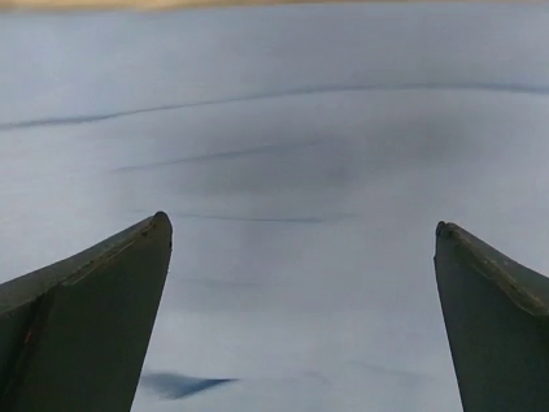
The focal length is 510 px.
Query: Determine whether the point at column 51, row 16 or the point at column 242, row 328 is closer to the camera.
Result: the point at column 51, row 16
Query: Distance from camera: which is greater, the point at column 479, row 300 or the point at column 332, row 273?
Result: the point at column 332, row 273
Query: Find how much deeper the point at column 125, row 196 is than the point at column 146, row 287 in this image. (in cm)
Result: 9.2 cm
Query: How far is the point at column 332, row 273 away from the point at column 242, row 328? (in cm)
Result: 5.1 cm
